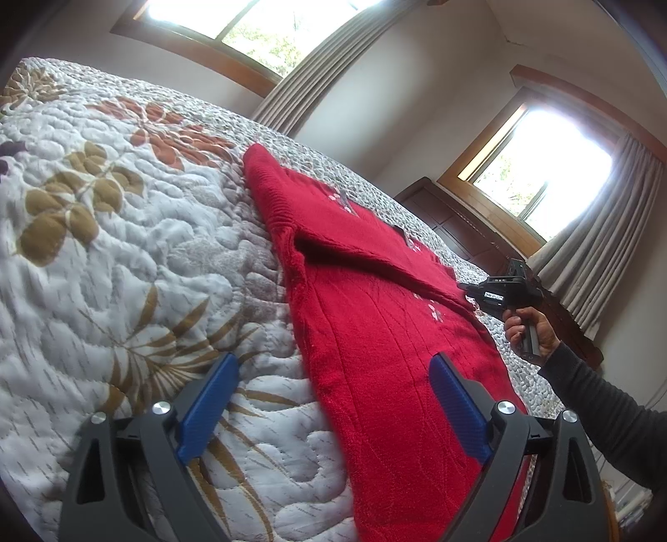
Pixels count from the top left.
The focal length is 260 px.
> Find the quilted floral bedspread. Give the pixel, then the depth in millimetres.
(124, 259), 68mm
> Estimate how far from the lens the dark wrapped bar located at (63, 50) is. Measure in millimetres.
I can't find the dark wrapped bar in this picture.
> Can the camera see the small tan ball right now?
Nope.
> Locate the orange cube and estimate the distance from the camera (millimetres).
I can't tell, because I don't see any orange cube.
> The surface at (446, 213) — depth? Measure in millimetres.
1596mm.
> Does the surface at (362, 390) or the surface at (478, 150) sit farther from the camera?
The surface at (478, 150).
